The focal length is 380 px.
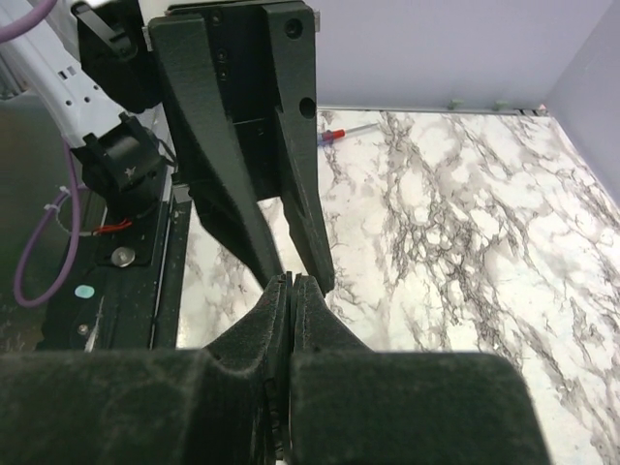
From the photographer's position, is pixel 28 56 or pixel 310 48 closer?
pixel 310 48

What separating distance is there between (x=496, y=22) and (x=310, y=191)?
27.58 inches

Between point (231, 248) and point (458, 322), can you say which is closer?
point (231, 248)

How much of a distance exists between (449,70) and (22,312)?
801mm

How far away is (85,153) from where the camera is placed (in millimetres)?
420

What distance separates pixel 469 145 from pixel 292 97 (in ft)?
2.036

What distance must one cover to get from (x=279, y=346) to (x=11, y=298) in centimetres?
52.6

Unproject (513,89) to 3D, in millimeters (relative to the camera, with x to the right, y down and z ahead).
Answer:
(423, -307, 791)

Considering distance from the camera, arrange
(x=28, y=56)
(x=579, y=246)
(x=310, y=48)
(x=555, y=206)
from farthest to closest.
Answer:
1. (x=555, y=206)
2. (x=579, y=246)
3. (x=28, y=56)
4. (x=310, y=48)

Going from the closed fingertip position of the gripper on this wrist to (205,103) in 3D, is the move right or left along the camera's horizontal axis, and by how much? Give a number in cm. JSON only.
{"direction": "left", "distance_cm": 3.8}

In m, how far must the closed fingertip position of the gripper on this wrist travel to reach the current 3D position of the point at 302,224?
0.032

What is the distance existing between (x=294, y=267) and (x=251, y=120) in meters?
0.350

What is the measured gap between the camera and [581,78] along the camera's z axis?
72.7 centimetres

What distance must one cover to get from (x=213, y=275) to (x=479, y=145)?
531mm

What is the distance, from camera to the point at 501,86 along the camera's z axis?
30.85 inches

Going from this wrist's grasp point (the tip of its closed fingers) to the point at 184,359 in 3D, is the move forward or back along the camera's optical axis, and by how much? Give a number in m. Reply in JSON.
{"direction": "back", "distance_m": 0.116}

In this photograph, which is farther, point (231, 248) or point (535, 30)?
point (535, 30)

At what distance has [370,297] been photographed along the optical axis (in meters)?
0.506

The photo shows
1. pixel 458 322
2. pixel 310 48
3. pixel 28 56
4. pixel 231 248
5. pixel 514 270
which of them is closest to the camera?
pixel 310 48

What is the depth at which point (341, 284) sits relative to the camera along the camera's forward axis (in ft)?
1.684

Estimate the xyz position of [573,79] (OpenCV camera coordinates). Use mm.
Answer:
(519, -309, 745)

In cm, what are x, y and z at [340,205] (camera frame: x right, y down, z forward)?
(4.3, -4.6, 59.0)

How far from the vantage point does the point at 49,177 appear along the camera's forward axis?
56.5 centimetres

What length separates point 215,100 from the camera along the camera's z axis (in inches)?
6.12

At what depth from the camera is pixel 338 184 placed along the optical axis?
0.614 meters

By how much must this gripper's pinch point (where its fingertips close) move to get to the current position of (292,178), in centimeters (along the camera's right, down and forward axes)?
(-0.3, -4.5, 2.1)

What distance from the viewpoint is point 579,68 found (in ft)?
2.398
